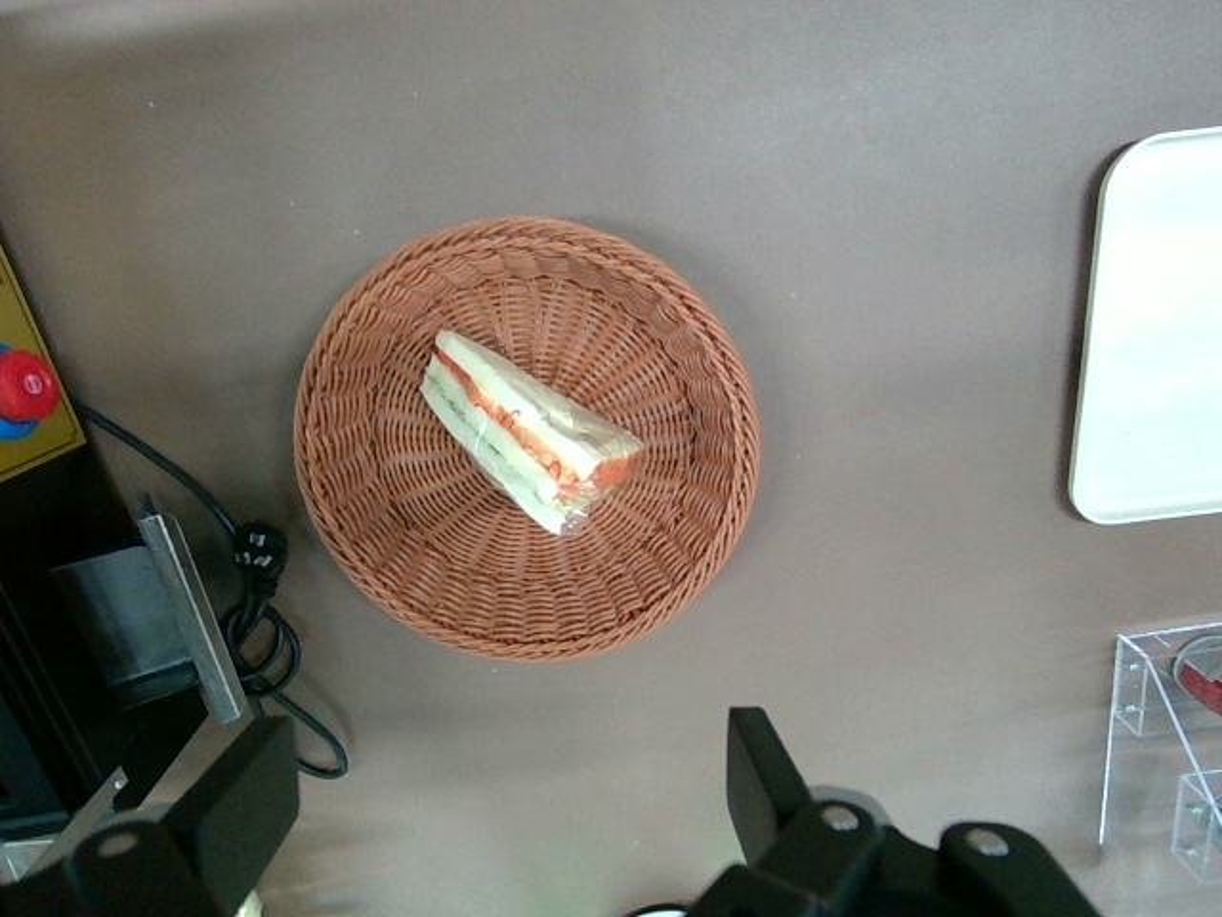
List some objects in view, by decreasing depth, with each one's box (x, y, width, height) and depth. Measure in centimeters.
1. clear acrylic box: [1098, 623, 124, 260]; 62.6 cm
2. white tray: [1069, 128, 153, 395]; 53.0 cm
3. brown wicker basket: [296, 218, 464, 441]; 52.4 cm
4. red emergency stop button: [0, 350, 61, 74]; 44.1 cm
5. wrapped sandwich: [422, 331, 220, 204]; 41.9 cm

